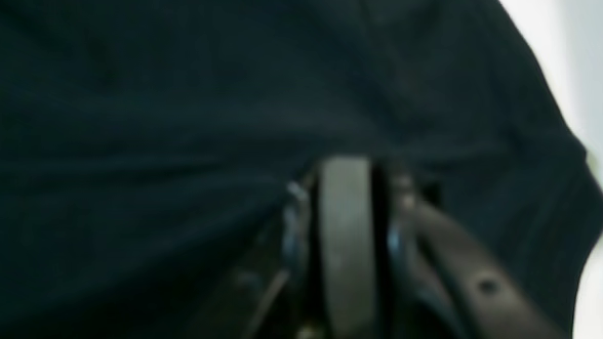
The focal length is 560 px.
Let me know the depth of pixel (235, 186). Report lengths in centimeters. Answer: 22.8 centimetres
how far pixel (195, 72) from pixel (75, 225)
Report lengths in centimeters. Answer: 7.9 centimetres
Can you measure pixel (450, 311) to pixel (523, 247)? Report lengths in centimeters. Answer: 15.2 centimetres
